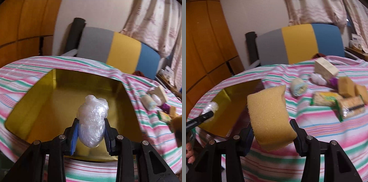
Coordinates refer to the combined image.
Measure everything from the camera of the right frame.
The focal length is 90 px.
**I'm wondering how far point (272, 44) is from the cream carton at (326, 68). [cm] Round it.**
88 centimeters

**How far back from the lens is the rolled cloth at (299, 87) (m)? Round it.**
0.27 meters

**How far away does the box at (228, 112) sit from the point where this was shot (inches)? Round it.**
13 inches

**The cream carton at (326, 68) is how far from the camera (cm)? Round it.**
27 centimeters

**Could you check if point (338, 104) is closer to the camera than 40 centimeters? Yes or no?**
yes

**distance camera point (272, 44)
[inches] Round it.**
38 inches

